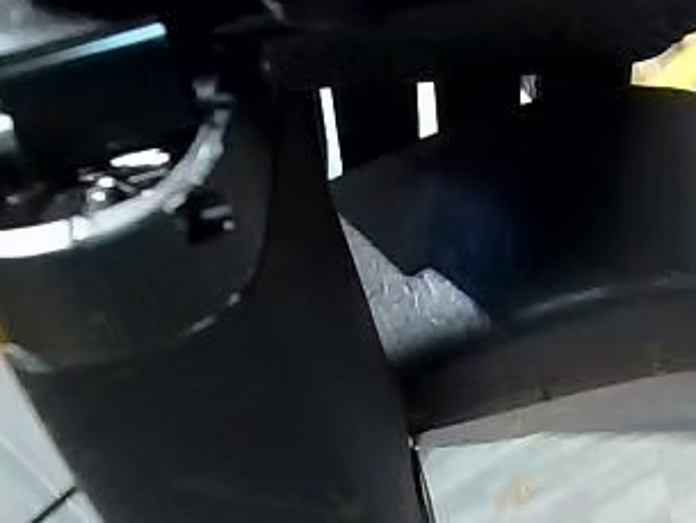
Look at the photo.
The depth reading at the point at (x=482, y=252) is 3.6 inches.
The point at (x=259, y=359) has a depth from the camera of 2.7 inches.
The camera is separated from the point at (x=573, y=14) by 2.6 inches.
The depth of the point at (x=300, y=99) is 2.8 inches.
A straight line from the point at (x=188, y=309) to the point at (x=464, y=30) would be 1.5 inches long.
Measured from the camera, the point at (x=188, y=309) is 2.5 inches away.
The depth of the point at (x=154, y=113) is 2.5 inches.
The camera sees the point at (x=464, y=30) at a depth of 2.7 inches.
